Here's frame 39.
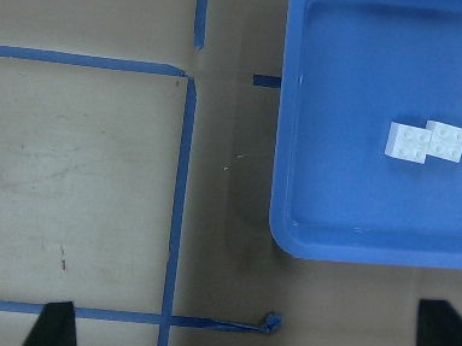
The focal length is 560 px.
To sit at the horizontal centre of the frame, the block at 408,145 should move left.
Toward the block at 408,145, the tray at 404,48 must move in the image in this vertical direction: down.
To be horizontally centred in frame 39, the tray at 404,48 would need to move left.
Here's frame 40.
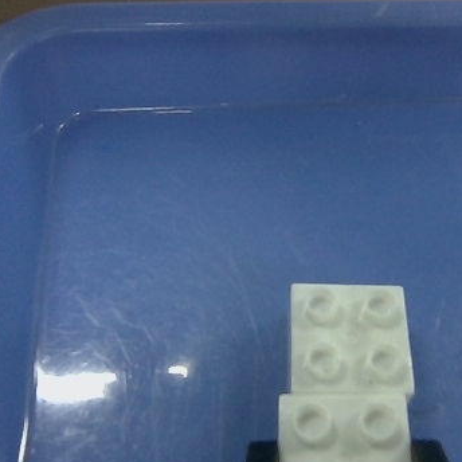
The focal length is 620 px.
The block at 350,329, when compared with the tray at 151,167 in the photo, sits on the right.
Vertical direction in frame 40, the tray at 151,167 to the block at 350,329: down.
